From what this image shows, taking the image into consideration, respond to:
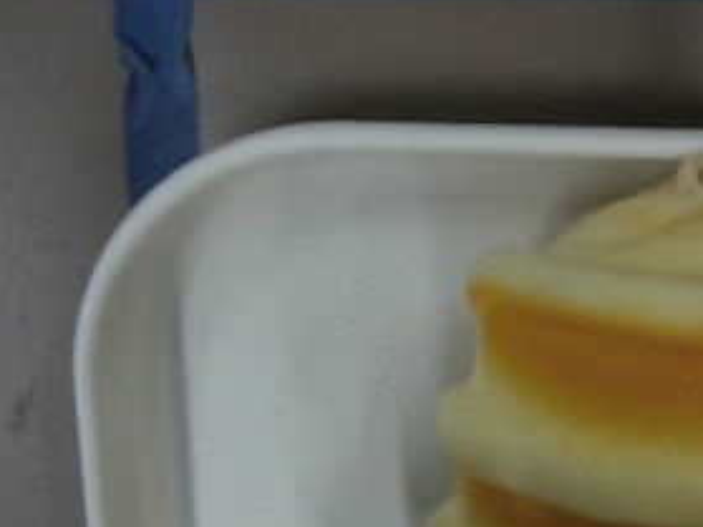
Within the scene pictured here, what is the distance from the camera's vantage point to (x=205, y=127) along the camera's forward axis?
16.2 centimetres

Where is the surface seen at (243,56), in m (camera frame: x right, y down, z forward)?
(-0.014, -0.027, 0.158)

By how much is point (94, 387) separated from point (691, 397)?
0.263ft

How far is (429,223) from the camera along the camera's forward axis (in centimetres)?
15.8

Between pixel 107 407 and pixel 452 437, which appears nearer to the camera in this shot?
pixel 452 437

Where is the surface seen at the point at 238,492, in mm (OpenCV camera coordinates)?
(-16, 33, 174)

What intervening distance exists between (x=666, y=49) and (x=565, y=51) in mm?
13

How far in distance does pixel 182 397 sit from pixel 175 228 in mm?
26

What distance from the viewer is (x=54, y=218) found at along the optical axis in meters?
0.168

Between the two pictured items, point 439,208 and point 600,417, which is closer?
point 600,417

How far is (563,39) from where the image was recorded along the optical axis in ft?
0.497

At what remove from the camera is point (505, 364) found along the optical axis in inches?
5.31

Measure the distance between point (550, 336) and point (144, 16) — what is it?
0.229ft

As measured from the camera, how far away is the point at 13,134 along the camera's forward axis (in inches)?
6.51

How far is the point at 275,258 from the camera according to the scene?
16.2 centimetres

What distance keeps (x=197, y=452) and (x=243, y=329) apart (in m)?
0.020

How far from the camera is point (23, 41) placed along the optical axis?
0.162 metres

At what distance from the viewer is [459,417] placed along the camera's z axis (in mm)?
139

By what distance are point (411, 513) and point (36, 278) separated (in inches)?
2.45

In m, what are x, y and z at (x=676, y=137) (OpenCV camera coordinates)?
(0.042, -0.016, 0.147)

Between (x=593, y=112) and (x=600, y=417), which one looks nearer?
(x=600, y=417)
